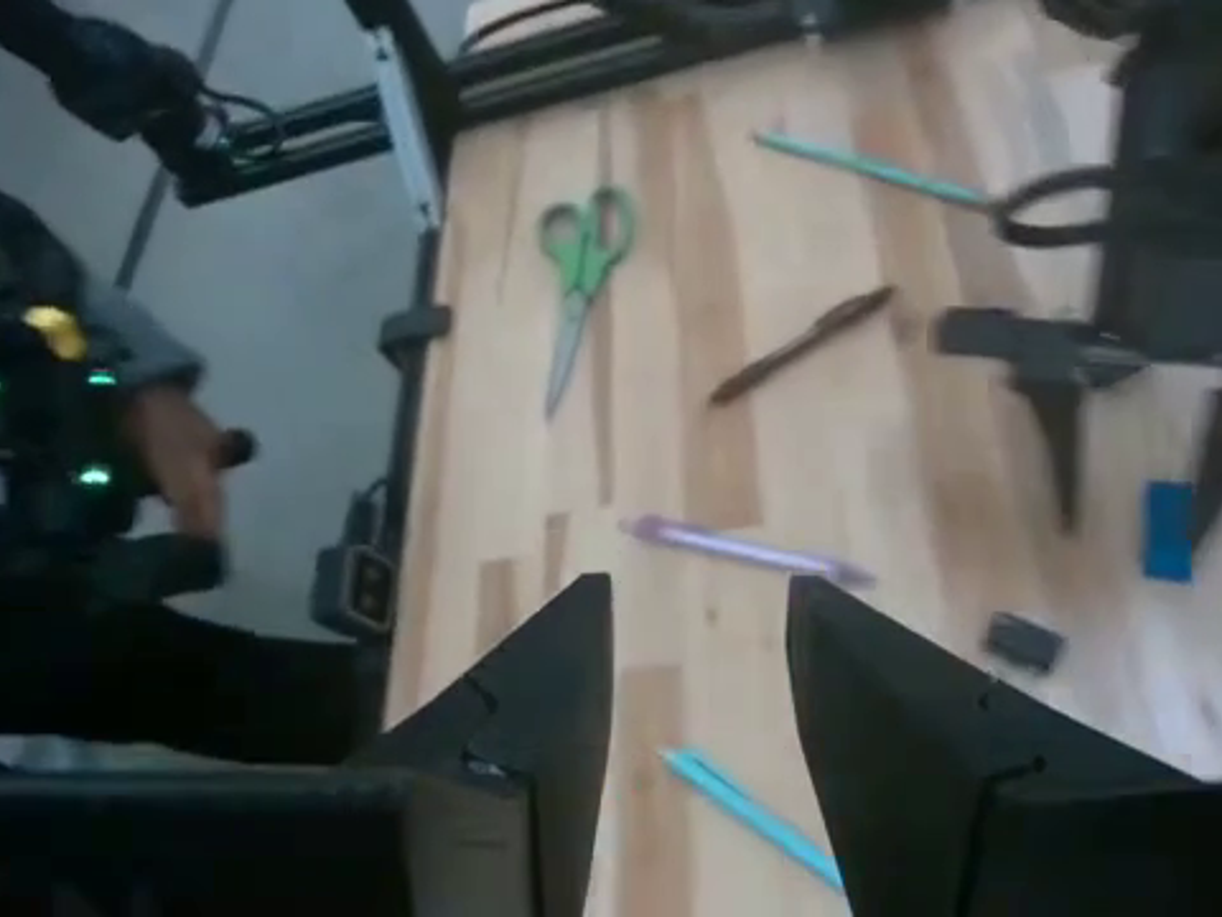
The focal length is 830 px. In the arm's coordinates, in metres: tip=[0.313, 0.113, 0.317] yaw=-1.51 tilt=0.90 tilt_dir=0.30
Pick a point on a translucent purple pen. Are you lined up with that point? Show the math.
Translucent purple pen: pixel (747, 551)
Where the gripper would land, going straight down: (851, 830)
Offset right in the picture ~ -0.038 m
Offset up in the picture ~ 0.146 m
Picture right, in the arm's axes = (cos(yaw), sin(yaw)) = (cos(-1.51), sin(-1.51)) = (0.061, -0.998)
Picture up, in the arm's axes = (-sin(yaw), cos(yaw)) = (0.998, 0.061)
Move = offset right * picture right + offset up * picture up = -0.038 * (0.061, -0.998) + 0.146 * (0.998, 0.061) = (0.143, 0.047) m
New position = tip + move = (0.313, 0.113) + (0.143, 0.047) = (0.456, 0.160) m
Length of the move = sqrt(0.143**2 + 0.047**2) = 0.151 m
Lined up (within 0.02 m)? 0.151 >= 0.02, so no
